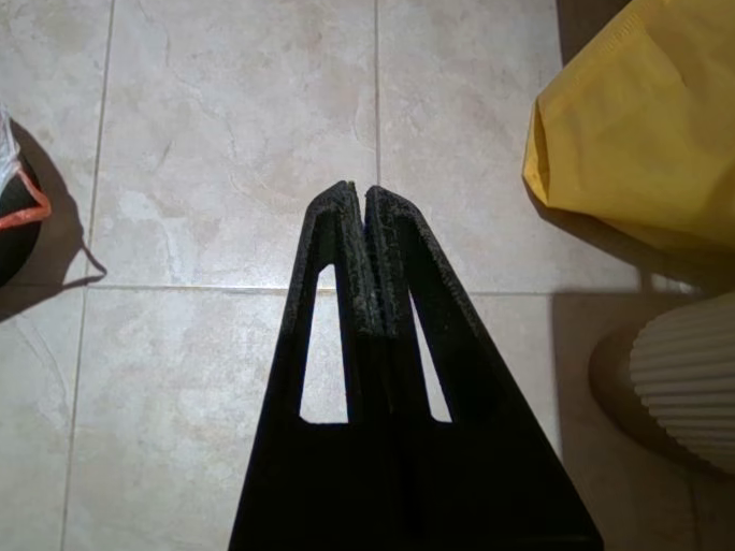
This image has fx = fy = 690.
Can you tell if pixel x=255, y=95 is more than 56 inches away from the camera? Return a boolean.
False
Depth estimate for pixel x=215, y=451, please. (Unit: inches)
It's roughly 26.8 inches from the lens.
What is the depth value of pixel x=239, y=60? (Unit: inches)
Somewhere near 29.8 inches.
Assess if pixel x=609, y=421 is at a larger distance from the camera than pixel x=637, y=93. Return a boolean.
True
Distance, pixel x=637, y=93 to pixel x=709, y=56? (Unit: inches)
I get 3.1 inches.
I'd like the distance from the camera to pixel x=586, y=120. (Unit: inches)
Maybe 25.8 inches.
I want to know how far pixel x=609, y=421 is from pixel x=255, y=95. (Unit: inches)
Straight line: 20.1 inches.
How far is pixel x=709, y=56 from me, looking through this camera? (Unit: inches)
Roughly 20.4 inches from the viewpoint.
